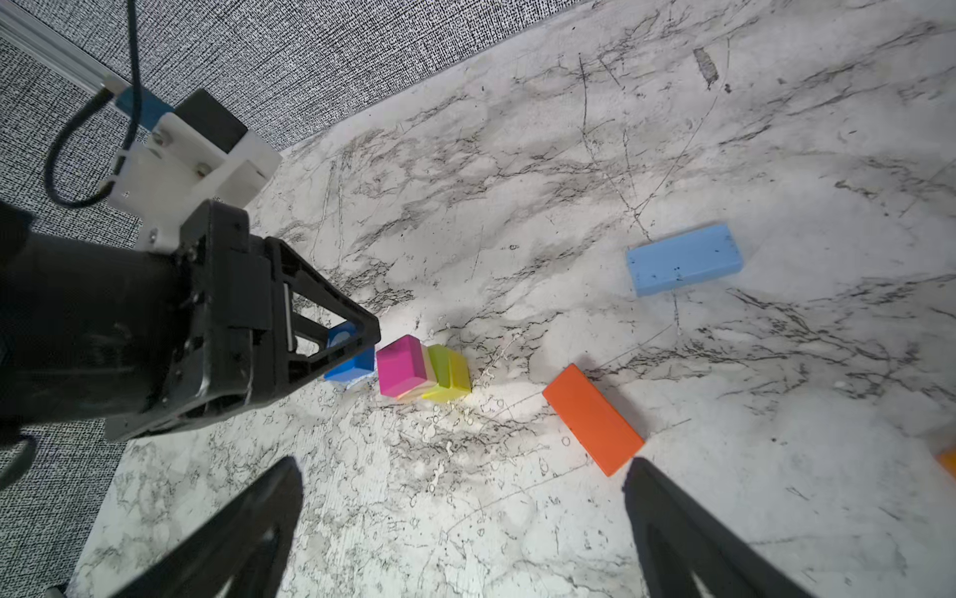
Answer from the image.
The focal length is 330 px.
Query: I need to point straight at the blue slab located at x=698, y=256. How much left/right, how much up/down, in cm?
Result: 15.2 right, then 0.9 up
Query: How far in the gripper's pointing direction does the blue slab located at x=698, y=256 lie beyond the fingertips, in cm? Number only.
Result: 13.5
Query: Distance the end effector must still advance to come level with the magenta cube located at x=403, y=372, in cm? Number only.
Result: 11.2
Query: Check: the orange slab located at x=609, y=439 lies to the left of the end effector?
Result: no
